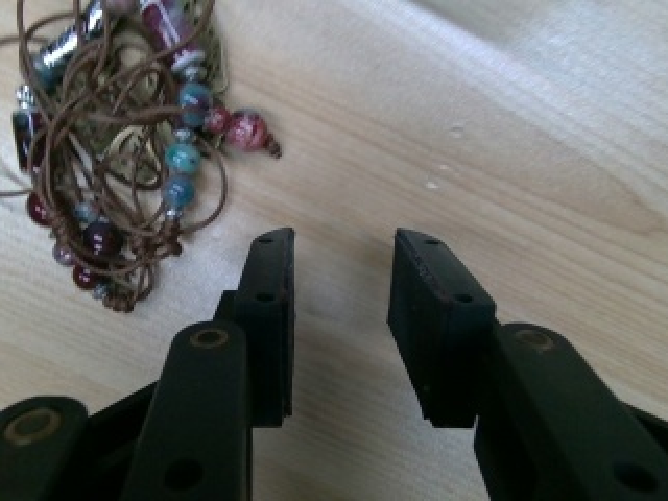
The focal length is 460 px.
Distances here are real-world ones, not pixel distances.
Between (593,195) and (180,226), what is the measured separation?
10.3cm

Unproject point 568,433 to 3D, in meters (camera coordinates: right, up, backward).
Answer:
(0.027, -0.021, -0.053)

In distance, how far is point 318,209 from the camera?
0.11 metres

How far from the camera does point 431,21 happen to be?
0.354ft

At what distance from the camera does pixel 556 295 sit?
0.393ft

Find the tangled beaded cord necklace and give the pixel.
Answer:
(120, 134)

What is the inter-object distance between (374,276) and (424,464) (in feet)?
0.18

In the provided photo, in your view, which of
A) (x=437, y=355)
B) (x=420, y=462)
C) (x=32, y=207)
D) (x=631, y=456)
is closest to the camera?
(x=631, y=456)

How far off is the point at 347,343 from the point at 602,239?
0.07 metres

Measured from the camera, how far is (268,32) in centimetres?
10.7

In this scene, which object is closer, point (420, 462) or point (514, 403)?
point (514, 403)

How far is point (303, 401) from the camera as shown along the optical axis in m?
0.12

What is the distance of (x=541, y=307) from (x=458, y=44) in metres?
0.07

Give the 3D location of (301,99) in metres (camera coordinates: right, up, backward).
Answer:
(-0.008, 0.037, -0.110)

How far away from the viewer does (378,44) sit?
0.355 ft

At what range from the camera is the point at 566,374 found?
0.06 m

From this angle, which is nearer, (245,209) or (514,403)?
(514,403)

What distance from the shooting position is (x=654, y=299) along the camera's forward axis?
0.396 ft
